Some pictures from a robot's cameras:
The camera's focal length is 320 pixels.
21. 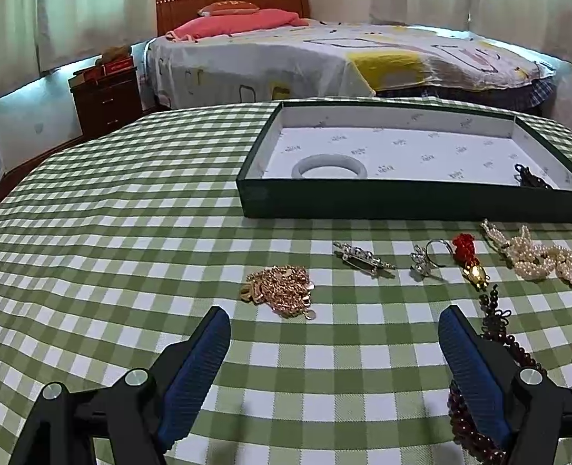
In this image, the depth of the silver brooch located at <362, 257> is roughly 20 centimeters.
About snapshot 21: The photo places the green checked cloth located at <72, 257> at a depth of 24 centimeters.
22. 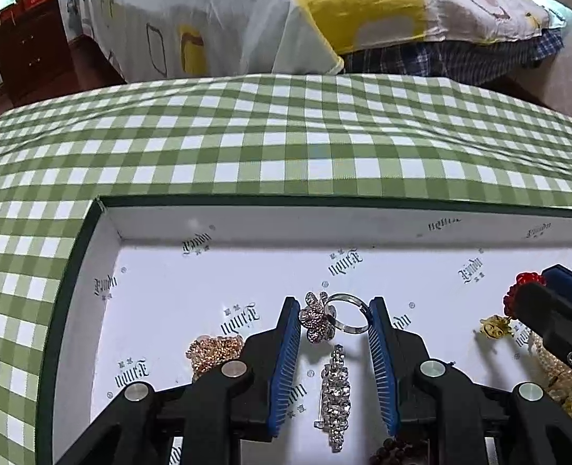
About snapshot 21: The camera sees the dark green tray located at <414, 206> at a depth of 23 centimeters.
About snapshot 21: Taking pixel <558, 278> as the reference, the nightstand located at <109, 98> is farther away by 156 centimeters.
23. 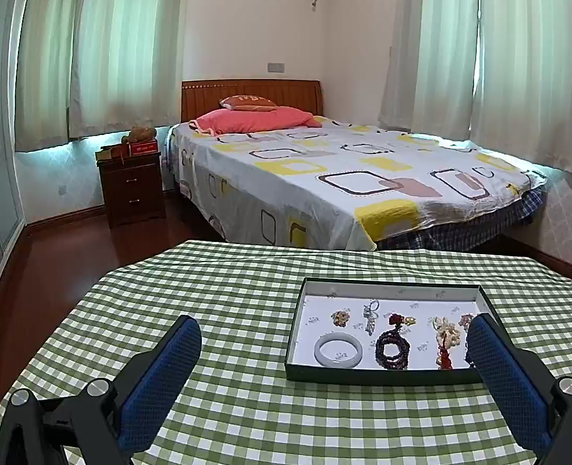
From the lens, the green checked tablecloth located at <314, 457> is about 30 centimeters away.
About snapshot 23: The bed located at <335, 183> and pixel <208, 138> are 120 centimeters apart.
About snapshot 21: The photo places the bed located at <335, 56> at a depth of 57 centimeters.
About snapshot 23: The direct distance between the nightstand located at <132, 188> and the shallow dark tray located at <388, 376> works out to 213 centimeters.
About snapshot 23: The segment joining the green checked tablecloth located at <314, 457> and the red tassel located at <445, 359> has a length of 24 centimeters.
